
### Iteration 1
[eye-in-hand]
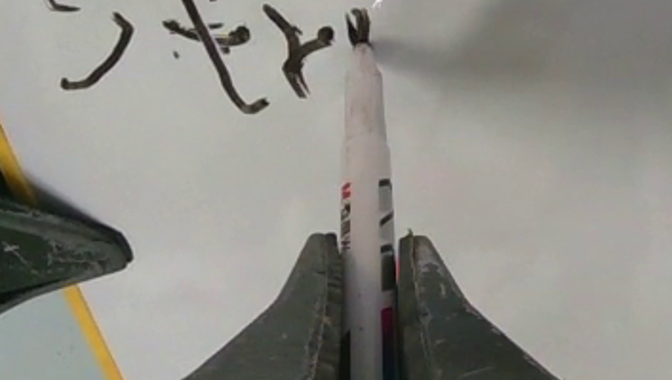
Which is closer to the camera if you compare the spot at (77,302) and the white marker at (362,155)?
white marker at (362,155)
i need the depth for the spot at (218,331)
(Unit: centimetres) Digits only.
26.8
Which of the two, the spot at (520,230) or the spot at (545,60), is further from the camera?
spot at (520,230)

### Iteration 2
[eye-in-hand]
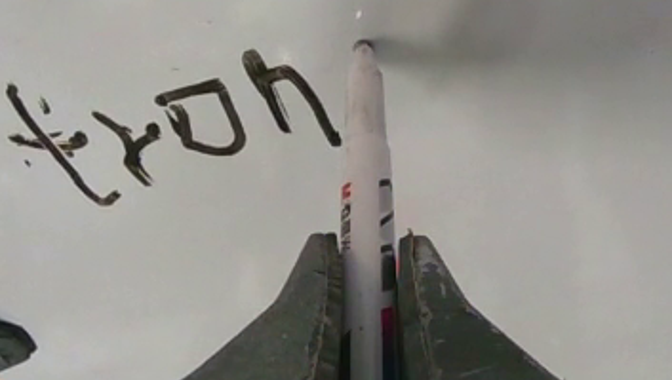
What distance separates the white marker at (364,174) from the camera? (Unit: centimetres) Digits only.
13.9
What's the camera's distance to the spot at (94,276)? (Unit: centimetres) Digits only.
24.4
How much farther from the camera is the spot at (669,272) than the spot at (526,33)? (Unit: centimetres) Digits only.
3.7
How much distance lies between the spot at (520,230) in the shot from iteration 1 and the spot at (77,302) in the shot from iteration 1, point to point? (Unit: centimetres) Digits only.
14.7

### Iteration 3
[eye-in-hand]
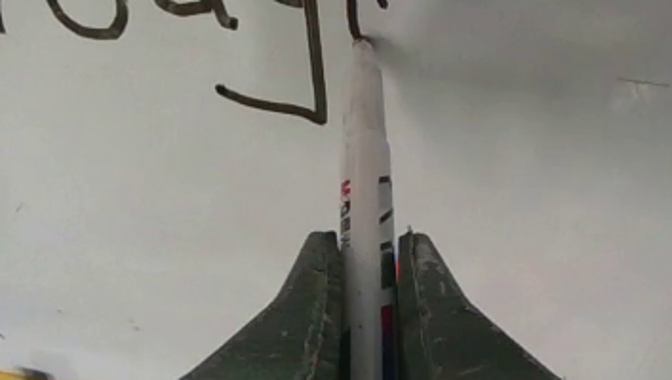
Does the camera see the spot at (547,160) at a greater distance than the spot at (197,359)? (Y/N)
N
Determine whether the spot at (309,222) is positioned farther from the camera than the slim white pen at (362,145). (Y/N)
Y

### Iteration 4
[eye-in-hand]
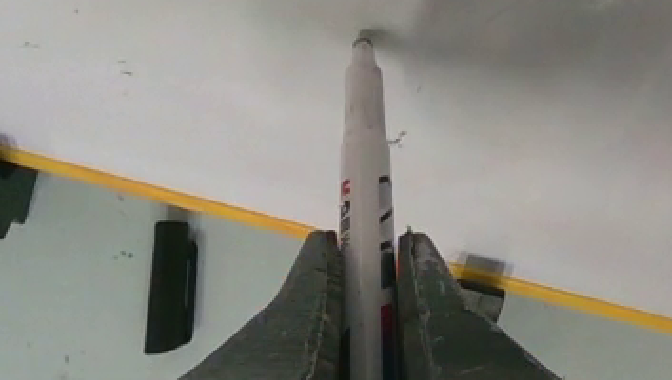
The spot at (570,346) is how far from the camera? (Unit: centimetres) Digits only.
25.6
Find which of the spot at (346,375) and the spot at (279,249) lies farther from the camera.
spot at (279,249)
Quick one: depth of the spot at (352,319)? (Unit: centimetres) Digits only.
10.1
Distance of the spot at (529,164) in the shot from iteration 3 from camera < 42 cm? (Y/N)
Y
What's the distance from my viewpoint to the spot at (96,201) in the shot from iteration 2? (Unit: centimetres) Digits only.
22.1
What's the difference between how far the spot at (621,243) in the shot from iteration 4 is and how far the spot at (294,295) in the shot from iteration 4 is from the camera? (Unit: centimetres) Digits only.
10.0
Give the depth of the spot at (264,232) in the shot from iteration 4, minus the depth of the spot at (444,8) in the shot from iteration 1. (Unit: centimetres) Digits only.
9.7
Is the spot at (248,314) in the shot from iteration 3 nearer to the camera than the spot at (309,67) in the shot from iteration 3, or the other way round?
spot at (309,67) in the shot from iteration 3
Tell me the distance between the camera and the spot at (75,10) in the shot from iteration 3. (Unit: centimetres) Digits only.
19.3
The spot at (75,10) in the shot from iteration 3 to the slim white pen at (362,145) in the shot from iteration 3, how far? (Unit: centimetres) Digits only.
8.3
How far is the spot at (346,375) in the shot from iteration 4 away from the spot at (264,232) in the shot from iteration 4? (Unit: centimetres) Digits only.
18.0
